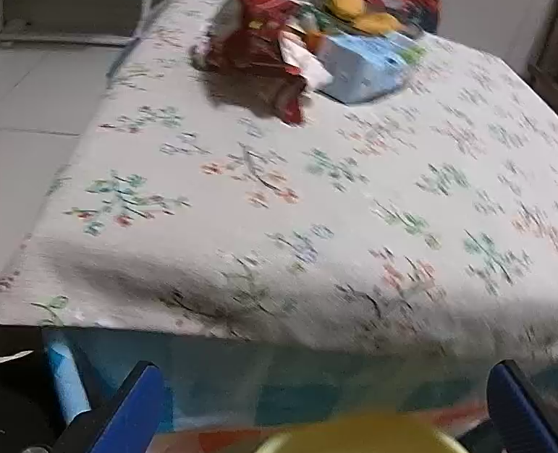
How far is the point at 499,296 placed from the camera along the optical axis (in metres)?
0.21

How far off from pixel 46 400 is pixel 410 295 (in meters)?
0.20

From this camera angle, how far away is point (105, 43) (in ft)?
4.44

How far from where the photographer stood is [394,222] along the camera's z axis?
23.6cm

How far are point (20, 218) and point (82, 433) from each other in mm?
803

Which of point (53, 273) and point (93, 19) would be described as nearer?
point (53, 273)

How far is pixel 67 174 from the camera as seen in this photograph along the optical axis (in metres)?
0.21

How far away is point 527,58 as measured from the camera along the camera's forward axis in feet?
4.45

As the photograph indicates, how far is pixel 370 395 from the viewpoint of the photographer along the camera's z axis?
281 millimetres

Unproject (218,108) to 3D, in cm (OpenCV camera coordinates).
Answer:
(-4.2, -8.0, 29.3)

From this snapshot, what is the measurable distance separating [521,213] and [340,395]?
177mm

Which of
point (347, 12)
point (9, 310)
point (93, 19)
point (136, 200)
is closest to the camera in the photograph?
point (9, 310)

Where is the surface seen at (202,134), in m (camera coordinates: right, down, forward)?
(-0.047, -0.056, 0.264)

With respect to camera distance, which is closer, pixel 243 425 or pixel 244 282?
pixel 244 282

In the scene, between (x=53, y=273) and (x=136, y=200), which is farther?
(x=136, y=200)

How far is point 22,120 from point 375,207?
3.406 feet

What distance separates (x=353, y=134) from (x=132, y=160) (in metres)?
0.15

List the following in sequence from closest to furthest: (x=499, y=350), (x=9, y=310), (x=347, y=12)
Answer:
(x=9, y=310)
(x=499, y=350)
(x=347, y=12)

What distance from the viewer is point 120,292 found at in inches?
7.48

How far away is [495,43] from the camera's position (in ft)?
4.35

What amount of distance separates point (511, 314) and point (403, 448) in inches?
7.90

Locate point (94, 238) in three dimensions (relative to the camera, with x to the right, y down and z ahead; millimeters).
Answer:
(-81, 5, 184)

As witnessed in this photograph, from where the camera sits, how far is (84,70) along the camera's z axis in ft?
3.95
